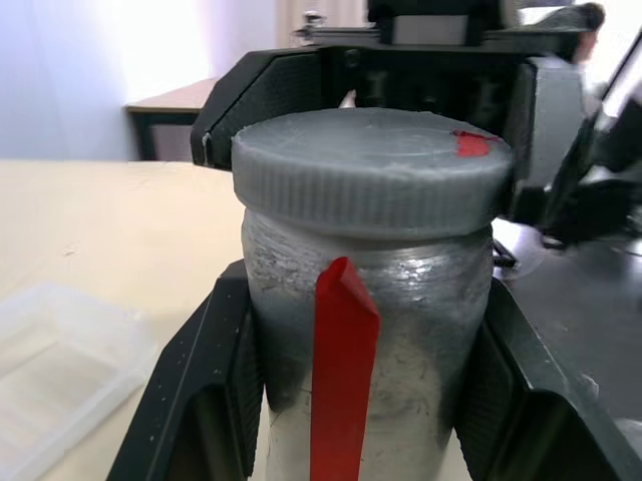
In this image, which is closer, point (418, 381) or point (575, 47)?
point (418, 381)

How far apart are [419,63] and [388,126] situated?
4.4cm

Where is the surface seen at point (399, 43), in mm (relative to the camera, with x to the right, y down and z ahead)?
(23, -58, 115)

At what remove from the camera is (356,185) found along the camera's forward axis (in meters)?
0.05

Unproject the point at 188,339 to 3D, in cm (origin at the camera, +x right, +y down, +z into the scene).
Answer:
(-2.2, 1.6, 6.6)

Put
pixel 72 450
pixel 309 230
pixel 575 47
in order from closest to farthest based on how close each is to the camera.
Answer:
pixel 309 230 → pixel 575 47 → pixel 72 450

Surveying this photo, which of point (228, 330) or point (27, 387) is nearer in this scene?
point (228, 330)

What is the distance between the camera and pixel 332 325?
0.06 m

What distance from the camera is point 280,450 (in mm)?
83

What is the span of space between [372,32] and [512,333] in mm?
99

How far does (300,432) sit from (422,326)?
0.03 meters

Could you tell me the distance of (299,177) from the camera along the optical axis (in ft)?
0.19

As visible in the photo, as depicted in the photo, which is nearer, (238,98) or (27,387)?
(238,98)

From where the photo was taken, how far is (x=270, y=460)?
9.1 centimetres

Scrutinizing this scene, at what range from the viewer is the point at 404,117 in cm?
8.1

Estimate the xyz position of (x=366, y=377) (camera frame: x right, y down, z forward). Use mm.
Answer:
(7, 21, 62)

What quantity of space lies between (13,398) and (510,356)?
0.29 m

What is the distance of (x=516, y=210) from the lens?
5.7cm

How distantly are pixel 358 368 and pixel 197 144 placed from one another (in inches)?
1.92

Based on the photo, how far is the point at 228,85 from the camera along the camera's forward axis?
0.08m

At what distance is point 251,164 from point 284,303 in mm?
23

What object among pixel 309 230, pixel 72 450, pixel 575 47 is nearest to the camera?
pixel 309 230

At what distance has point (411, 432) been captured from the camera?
7.1 centimetres
